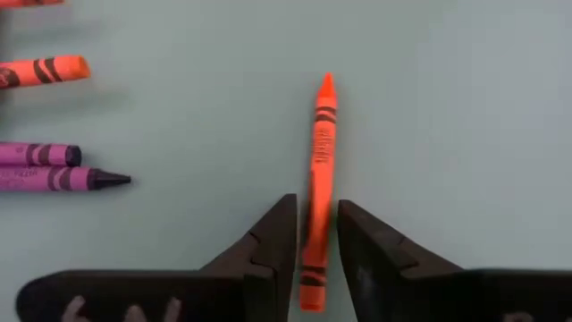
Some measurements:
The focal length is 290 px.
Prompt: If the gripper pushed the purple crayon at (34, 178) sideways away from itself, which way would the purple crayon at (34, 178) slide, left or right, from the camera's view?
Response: left

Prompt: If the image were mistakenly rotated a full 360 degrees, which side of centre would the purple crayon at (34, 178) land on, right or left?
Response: left

